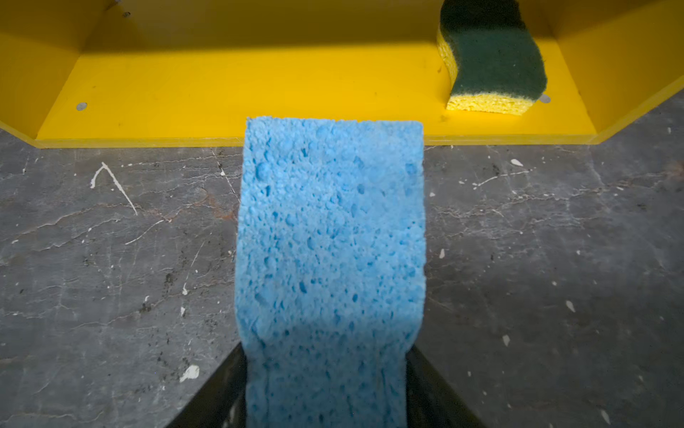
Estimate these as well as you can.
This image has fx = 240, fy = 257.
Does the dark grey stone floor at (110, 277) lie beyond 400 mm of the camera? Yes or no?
no

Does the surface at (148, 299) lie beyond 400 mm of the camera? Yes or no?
no

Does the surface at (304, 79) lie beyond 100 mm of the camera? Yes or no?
yes

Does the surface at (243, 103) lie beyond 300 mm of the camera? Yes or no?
no

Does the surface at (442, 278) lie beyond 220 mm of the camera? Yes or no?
no

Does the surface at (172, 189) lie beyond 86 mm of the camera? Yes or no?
yes

